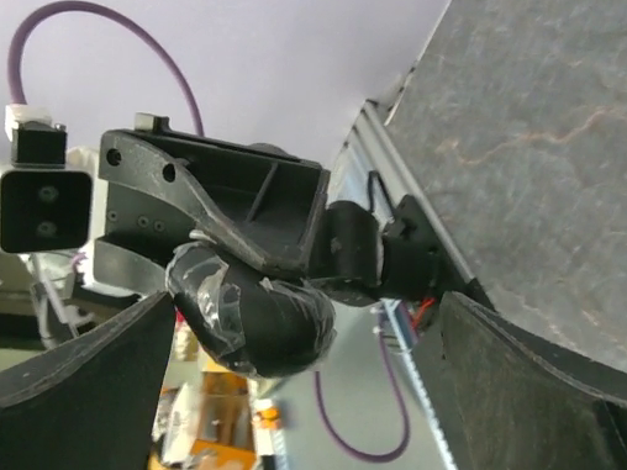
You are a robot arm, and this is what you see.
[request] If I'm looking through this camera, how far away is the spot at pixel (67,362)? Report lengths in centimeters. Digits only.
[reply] 9
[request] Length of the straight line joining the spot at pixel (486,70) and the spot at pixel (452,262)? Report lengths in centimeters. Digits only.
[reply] 19
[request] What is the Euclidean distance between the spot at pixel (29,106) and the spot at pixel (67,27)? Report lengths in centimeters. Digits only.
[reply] 40
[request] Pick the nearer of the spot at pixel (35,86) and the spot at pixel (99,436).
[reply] spot at pixel (99,436)
